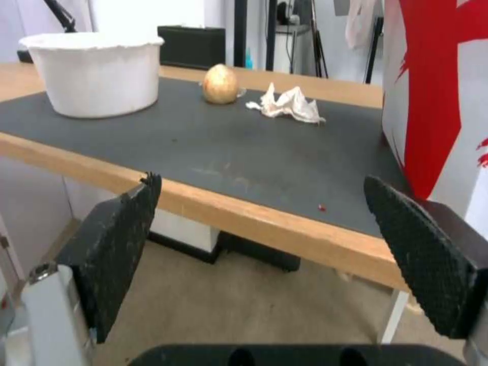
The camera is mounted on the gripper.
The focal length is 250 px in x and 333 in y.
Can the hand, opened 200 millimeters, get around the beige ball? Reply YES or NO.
YES
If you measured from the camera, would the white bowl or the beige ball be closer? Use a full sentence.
The white bowl and the beige ball differ in depth, and the closer of them is the white bowl.
